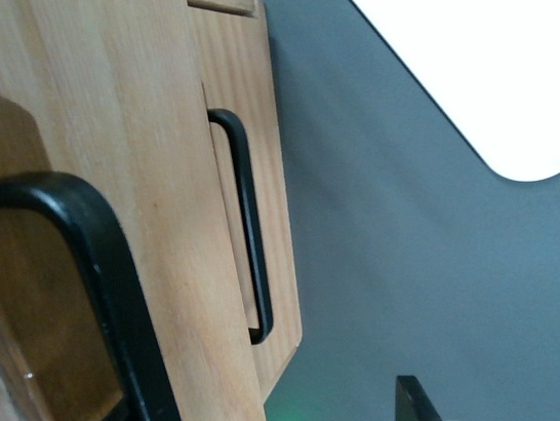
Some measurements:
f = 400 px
<question>How much should the claw move across and up or down to aim at the black handle at 226,118? [cm] Leave out the unit. Positive means right and up.</question>
<answer>-3.5, 11.8</answer>
<question>How far ahead along the tool axis is the black handle at 226,118 from the TCP? [cm] Leave out the unit.</question>
<answer>9.5</answer>
